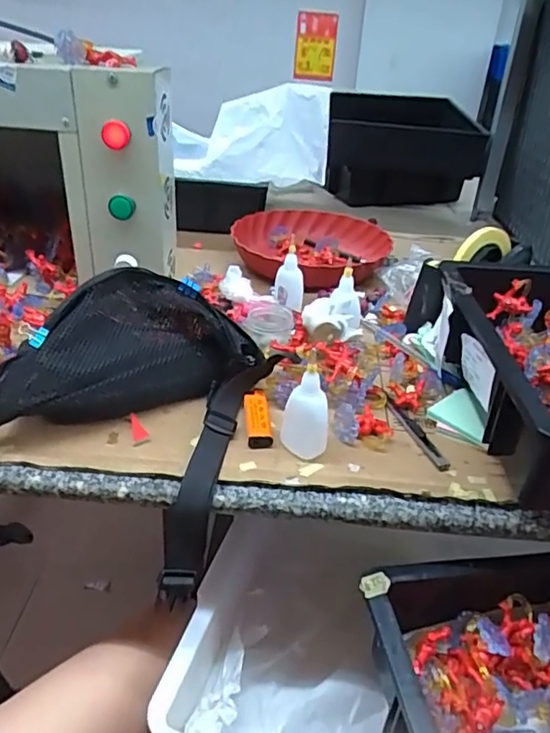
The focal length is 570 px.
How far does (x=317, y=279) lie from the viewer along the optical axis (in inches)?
32.19

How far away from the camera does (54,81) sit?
0.632 m

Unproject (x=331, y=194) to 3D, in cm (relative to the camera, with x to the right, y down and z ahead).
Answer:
(13.6, -41.3, 137.0)

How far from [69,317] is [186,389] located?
130mm

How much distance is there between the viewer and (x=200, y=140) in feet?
4.286

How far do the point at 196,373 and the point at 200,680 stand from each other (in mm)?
297

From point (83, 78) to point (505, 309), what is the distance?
0.542 m

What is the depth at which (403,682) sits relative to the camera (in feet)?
1.356

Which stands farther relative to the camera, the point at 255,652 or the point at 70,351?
the point at 255,652

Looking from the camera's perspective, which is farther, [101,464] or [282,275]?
[282,275]

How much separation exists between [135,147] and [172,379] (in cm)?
28.2

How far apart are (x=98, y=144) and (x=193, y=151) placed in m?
0.704

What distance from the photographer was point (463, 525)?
0.478 metres

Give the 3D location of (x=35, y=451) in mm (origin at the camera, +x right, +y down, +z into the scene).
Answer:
(-214, 76, 510)

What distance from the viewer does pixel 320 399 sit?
49.0 cm

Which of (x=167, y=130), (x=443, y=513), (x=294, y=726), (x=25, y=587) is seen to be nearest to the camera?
(x=443, y=513)

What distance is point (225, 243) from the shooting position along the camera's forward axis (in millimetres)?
1018

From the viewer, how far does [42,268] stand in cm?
75.2

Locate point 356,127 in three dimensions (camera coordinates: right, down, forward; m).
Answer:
(0.161, -0.471, 1.124)

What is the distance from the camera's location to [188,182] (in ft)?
3.382

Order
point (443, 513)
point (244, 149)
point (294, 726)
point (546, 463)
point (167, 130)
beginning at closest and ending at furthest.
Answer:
1. point (546, 463)
2. point (443, 513)
3. point (294, 726)
4. point (167, 130)
5. point (244, 149)

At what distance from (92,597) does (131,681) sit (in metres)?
0.792

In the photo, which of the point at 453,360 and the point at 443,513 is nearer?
the point at 443,513
